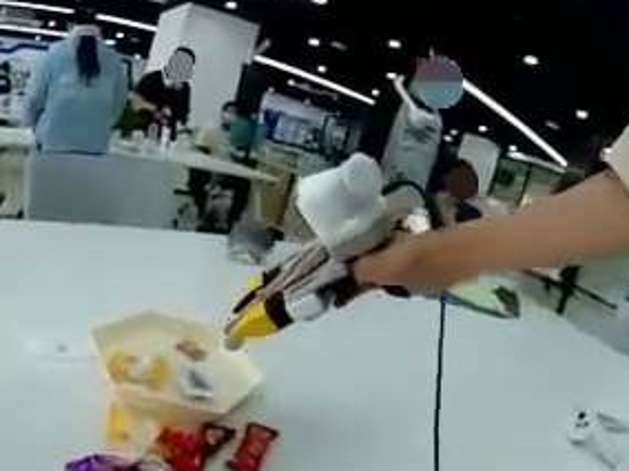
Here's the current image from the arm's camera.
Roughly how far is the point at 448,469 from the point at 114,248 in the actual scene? 76.1 centimeters.
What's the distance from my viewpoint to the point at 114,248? 91.7 centimeters.
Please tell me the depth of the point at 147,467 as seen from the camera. 34.8 centimeters.
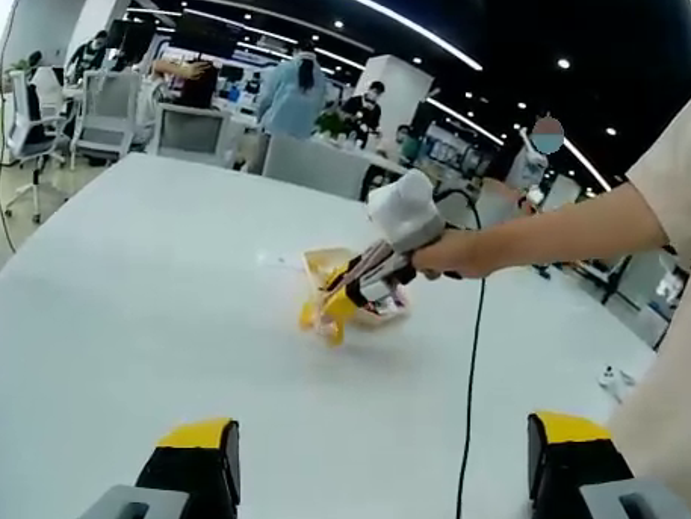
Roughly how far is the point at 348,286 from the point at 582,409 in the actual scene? 54.7 centimeters.
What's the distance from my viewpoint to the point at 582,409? 46.4 centimeters.
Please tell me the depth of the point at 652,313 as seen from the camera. 312.5 centimeters.
